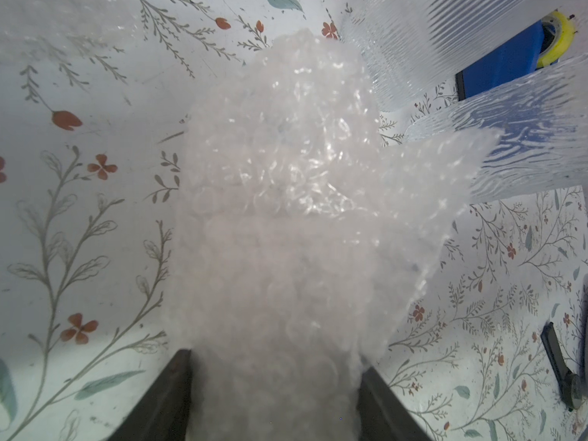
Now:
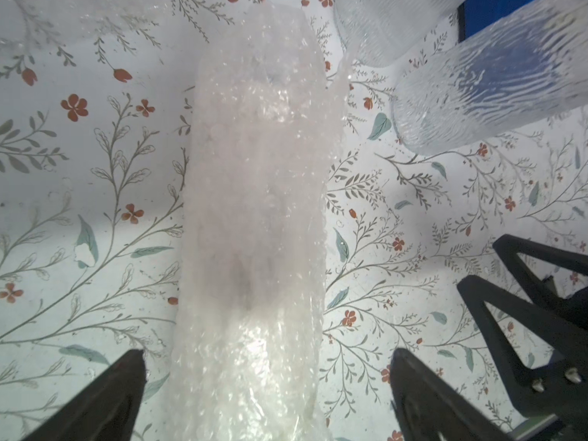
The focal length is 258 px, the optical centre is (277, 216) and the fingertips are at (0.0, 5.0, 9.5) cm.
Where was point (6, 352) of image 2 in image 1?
out of view
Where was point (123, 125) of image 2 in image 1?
[65, 193]
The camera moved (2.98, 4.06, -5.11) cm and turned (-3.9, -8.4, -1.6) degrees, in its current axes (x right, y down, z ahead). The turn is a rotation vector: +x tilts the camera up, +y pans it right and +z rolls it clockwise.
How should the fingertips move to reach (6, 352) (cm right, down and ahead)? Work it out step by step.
In image 1: out of view, so can't triangulate
Depth by eye ≈ 16.7 cm
Right of the camera ≈ -17.6 cm
Down from the camera ≈ 8.3 cm
Offset = (right, down, depth) − fingertips = (-17.6, 8.3, 16.7) − (0.0, 5.0, 9.5) = (-17.6, 3.3, 7.2) cm
Between the fingers? no
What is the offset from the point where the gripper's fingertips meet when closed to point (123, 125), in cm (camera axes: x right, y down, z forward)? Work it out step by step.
In image 1: (65, 193)
Lens distortion: small, but non-square pixels can throw off triangulation
Depth by eye ≈ 18.8 cm
Right of the camera ≈ -11.2 cm
Down from the camera ≈ -6.2 cm
Offset = (right, down, depth) − fingertips = (-11.2, -6.2, 18.8) − (0.0, 5.0, 9.5) = (-11.2, -11.2, 9.3) cm
Between the fingers? no
